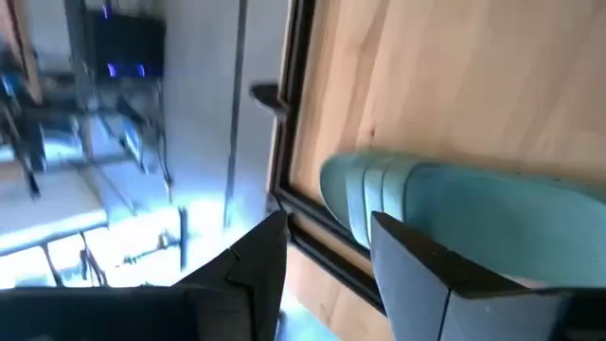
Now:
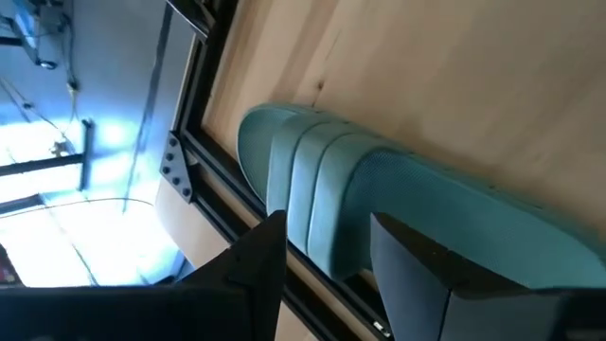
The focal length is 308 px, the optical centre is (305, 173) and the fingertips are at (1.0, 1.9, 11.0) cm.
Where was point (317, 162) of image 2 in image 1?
[380, 186]
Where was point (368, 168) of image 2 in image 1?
[417, 181]
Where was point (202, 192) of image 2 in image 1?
[299, 234]
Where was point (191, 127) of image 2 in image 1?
[283, 184]
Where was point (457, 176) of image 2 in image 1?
[488, 171]
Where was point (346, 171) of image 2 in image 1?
[400, 188]
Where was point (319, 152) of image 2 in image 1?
[380, 178]
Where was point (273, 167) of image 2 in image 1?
[350, 198]
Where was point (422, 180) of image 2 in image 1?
[461, 181]
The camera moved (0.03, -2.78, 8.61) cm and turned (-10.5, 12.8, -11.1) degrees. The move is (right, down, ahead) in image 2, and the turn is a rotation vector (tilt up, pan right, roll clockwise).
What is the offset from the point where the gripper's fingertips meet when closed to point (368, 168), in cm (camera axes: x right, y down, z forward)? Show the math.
Same point in image 1: (417, 181)
Lens distortion: small
Corrected for the turn = (417, 181) rotated by (10.5, -12.8, 11.1) degrees = (346, 139)
Parallax in y = 139 - 168 = -29 px
Pixels from centre = 139 - 173 = -34 px
Depth = (focal length * move down - pixels from centre * move ahead) / parallax = (308 * (-2.78) - (-34) * 8.61) / (-29) = (-856.24 - (-292.74)) / (-29) = -563.5 / (-29) = 19.4 cm
Right of the camera = (x - centre x) * depth / focal length = (368 - 305) * 19.4 / 308 = 4.0 cm
Down from the camera = (y - centre y) * depth / focal length = (168 - 173) * 19.4 / 308 = -0.3 cm
From the fingertips = (right, down, depth) - fingertips = (4.0, -0.3, 19.4) - (1.0, 1.9, 11.0) = (3.0, -2.2, 8.4) cm
Between the fingers? no
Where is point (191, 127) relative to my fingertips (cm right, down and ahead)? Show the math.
Same point in image 1: (283, 184)
Lens distortion: small
Corrected for the turn = (283, 184) rotated by (10.5, -12.8, 11.1) degrees = (215, 115)
Parallax in x = 215 - 191 = 24 px
Pixels from centre = 215 - 305 = -90 px
Depth = (focal length * move right - pixels from centre * move ahead) / parallax = (308 * 0.03 - (-90) * 8.61) / 24 = (9.24 - (-774.9)) / 24 = 784.14 / 24 = 32.7 cm
Right of the camera = (x - centre x) * depth / focal length = (191 - 305) * 32.7 / 308 = -12.1 cm
Down from the camera = (y - centre y) * depth / focal length = (127 - 173) * 32.7 / 308 = -4.9 cm
From the fingertips = (right, down, depth) - fingertips = (-12.1, -4.9, 32.7) - (1.0, 1.9, 11.0) = (-13.1, -6.8, 21.7) cm
Between the fingers? no
